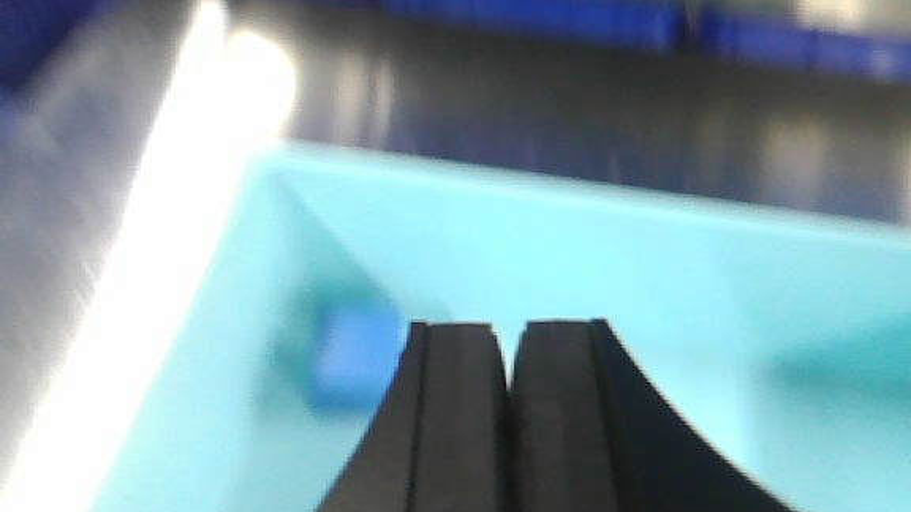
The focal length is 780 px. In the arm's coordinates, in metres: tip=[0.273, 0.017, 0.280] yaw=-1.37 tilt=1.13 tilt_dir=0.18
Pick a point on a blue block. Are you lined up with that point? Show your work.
Blue block: pixel (351, 356)
Going straight down, the gripper lands at: (507, 356)
Gap right in the picture: about -0.051 m
Gap up in the picture: about 0.103 m
Picture right, in the arm's axes = (cos(yaw), sin(yaw)) = (cos(-1.37), sin(-1.37)) = (0.199, -0.980)
Picture up, in the arm's axes = (-sin(yaw), cos(yaw)) = (0.980, 0.199)
Move = gap right * picture right + gap up * picture up = -0.051 * (0.199, -0.980) + 0.103 * (0.980, 0.199) = (0.091, 0.070) m
New position = tip + move = (0.273, 0.017) + (0.091, 0.070) = (0.364, 0.087) m
Length of the move = sqrt(0.091^2 + 0.070^2) = 0.115 m
Lined up (within 0.02 m)? 0.115 >= 0.02, so no
